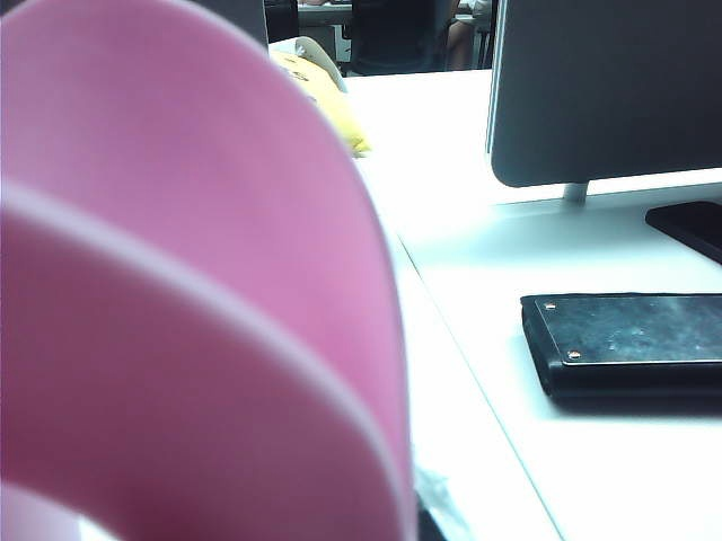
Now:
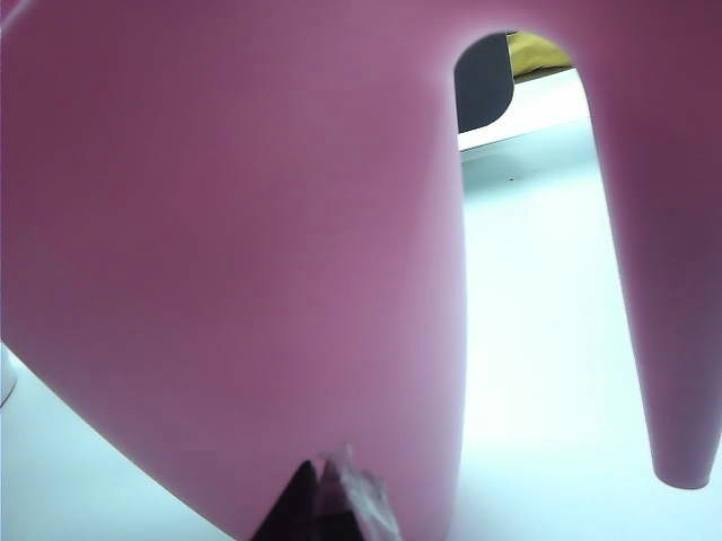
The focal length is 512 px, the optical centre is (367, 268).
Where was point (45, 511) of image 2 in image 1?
out of view
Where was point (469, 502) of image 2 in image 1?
out of view
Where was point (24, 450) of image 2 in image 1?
out of view
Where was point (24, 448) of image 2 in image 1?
out of view
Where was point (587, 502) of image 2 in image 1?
out of view
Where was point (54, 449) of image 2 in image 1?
out of view
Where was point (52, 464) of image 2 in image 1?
out of view
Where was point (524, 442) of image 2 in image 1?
out of view
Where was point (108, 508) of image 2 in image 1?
out of view
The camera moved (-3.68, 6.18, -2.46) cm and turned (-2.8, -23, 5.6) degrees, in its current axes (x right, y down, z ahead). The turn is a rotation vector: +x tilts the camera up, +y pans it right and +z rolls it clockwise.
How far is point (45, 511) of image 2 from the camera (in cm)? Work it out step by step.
Same point in image 1: out of view, so can't triangulate
Depth ≈ 27.2 cm
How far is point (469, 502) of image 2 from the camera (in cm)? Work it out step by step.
Same point in image 1: out of view, so can't triangulate
Depth ≈ 20.2 cm
